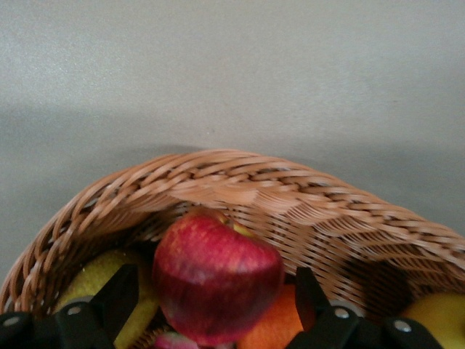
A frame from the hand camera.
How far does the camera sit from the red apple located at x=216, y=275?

Approximately 13.4 centimeters.

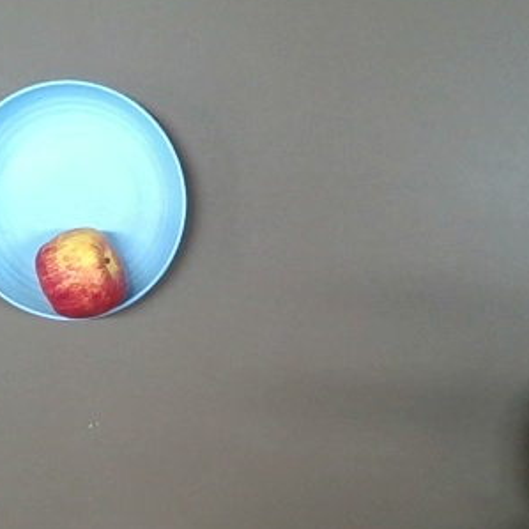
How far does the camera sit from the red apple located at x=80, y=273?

Approximately 53.7 centimeters.

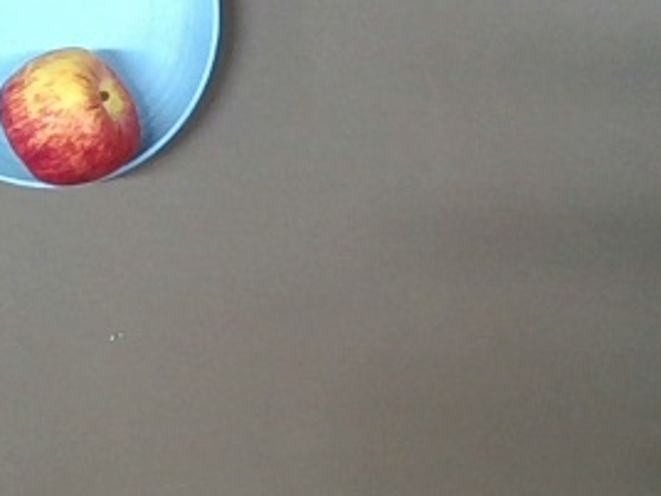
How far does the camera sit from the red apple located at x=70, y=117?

Approximately 49.3 centimeters.

